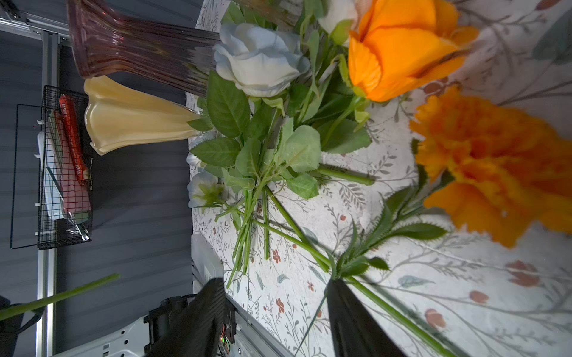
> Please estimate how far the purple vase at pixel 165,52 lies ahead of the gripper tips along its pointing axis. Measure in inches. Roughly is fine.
Approximately 10 in.
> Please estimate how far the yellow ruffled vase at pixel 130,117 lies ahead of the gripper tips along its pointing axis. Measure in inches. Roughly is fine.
Approximately 12 in.
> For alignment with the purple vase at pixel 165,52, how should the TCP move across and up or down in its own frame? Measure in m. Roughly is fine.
It's 0.15 m to the left and 0.10 m up in the gripper's frame.
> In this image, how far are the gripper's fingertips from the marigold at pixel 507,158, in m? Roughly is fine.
The gap is 0.10 m.
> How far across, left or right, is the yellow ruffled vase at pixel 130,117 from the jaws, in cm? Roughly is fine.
I'd say 27 cm to the left.
